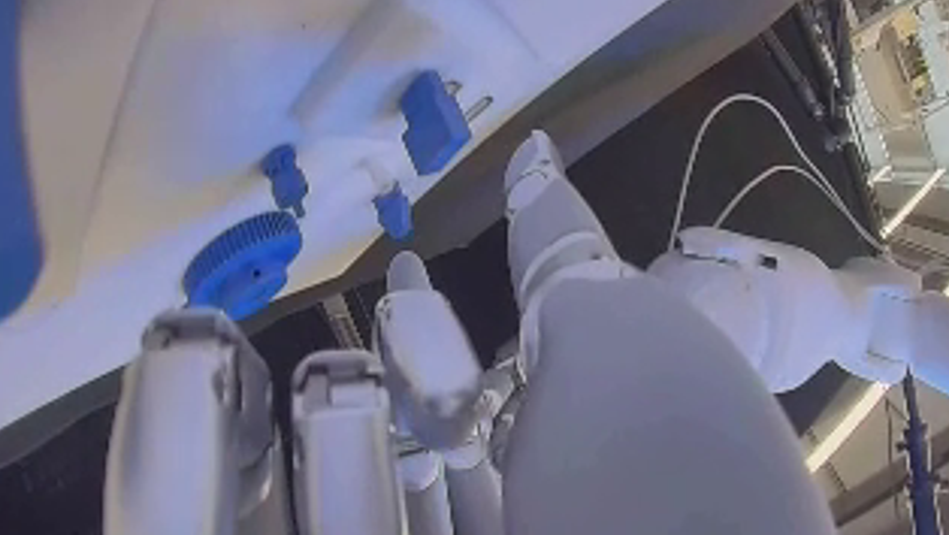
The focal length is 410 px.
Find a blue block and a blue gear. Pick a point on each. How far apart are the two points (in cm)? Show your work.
Blue block: pixel (436, 128), depth ≈ 13.7 cm
Blue gear: pixel (246, 264), depth ≈ 15.5 cm
Gap in the image plane ≈ 9.9 cm
Depth gap = 15.5 - 13.7 = 1.8 cm
Distance = √(gap in the image plane² + depth gap²) = √(9.9² + 1.8²) = 10.1 cm
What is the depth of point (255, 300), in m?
0.17
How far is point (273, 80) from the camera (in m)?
0.10
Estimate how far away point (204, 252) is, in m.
0.14
